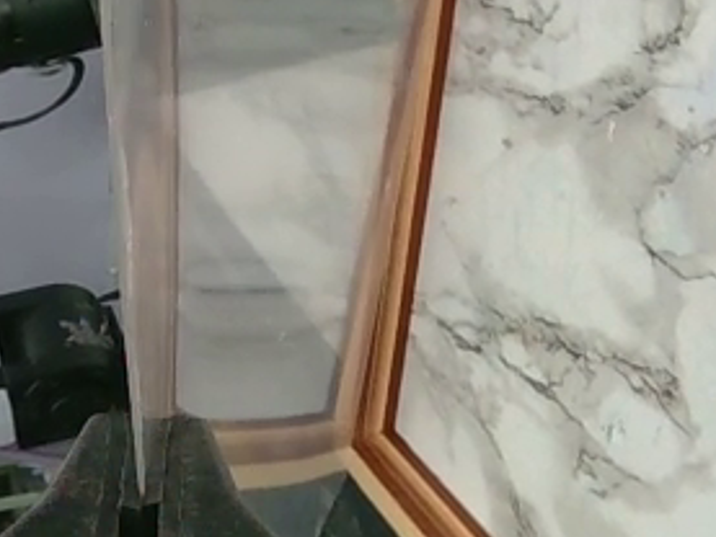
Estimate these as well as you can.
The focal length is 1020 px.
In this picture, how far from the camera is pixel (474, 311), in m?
I'd say 0.395 metres.
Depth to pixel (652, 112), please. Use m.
Somewhere near 0.305 metres.
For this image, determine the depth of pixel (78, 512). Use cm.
Pixel (78, 512) sits about 9.7 centimetres away.
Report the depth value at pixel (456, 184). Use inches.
I'd estimate 15.6 inches.
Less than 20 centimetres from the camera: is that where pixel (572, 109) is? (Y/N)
N
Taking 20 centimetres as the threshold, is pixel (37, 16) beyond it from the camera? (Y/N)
Y
